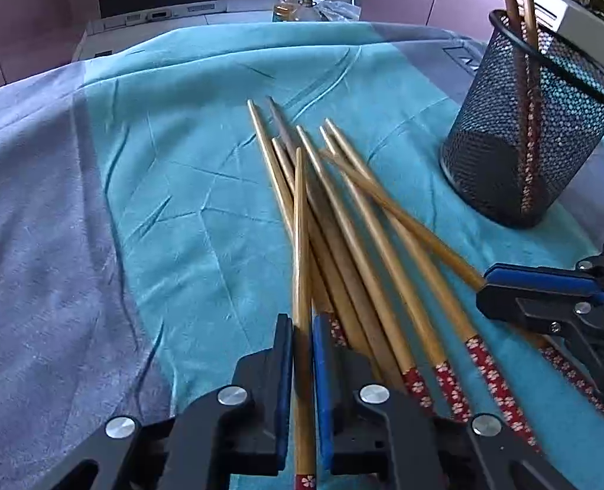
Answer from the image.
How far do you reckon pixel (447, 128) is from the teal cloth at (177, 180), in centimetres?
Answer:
17.7
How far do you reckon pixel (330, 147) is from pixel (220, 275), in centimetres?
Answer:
9.7
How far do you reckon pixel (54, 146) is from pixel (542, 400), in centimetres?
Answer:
27.8
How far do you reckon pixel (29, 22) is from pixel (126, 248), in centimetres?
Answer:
135.2
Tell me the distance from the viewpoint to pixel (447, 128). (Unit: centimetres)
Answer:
22.7
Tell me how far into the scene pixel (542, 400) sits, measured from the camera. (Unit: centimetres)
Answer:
12.6
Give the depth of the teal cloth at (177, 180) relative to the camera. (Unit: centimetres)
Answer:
16.9
